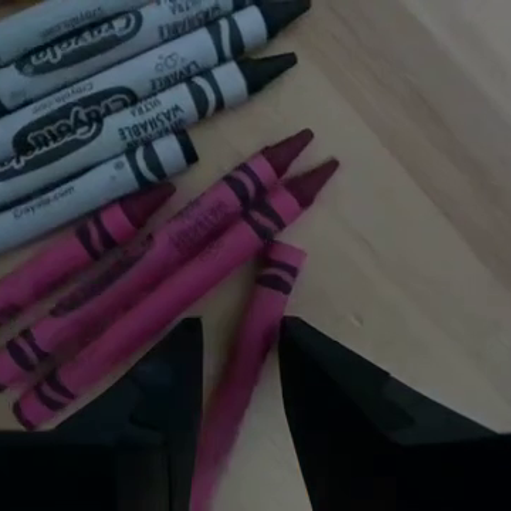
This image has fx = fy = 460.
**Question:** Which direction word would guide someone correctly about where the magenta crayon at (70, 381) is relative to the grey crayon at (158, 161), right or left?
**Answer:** left

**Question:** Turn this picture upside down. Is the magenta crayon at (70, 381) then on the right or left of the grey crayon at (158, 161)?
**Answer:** right

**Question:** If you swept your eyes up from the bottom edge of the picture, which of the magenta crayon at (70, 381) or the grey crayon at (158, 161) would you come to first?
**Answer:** the magenta crayon

